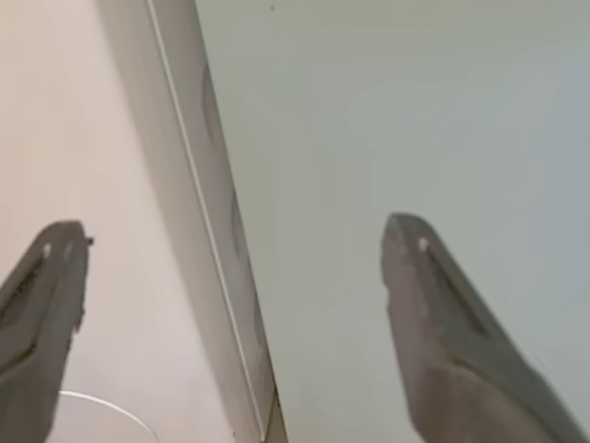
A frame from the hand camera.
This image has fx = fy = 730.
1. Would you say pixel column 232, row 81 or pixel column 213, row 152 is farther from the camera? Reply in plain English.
Of the two, pixel column 232, row 81 and pixel column 213, row 152, the farther is pixel column 213, row 152.
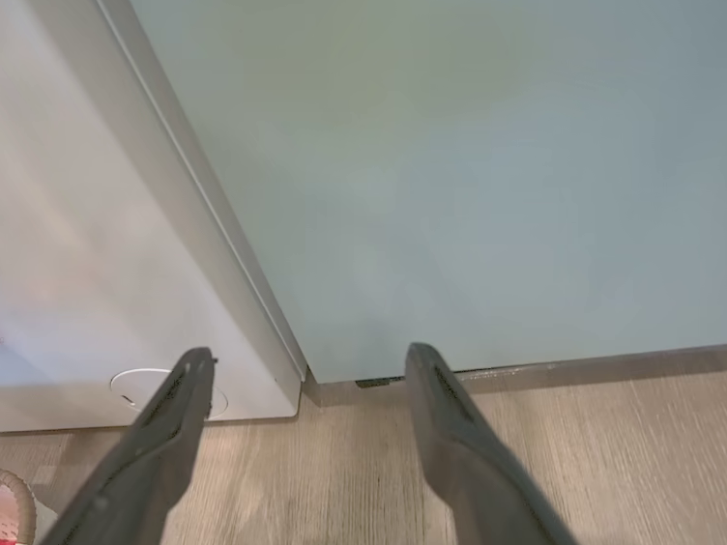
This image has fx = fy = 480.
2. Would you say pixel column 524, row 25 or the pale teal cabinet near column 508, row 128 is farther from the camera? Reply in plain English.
Of the two, pixel column 524, row 25 and the pale teal cabinet near column 508, row 128, the farther is the pale teal cabinet near column 508, row 128.
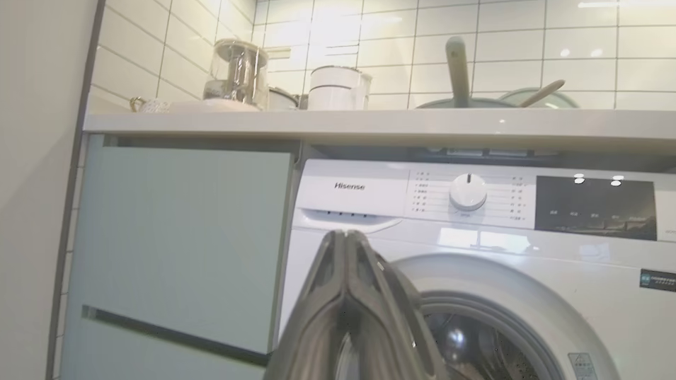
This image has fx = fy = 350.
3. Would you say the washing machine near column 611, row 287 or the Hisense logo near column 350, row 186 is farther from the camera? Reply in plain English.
Of the two, the washing machine near column 611, row 287 and the Hisense logo near column 350, row 186, the farther is the Hisense logo.
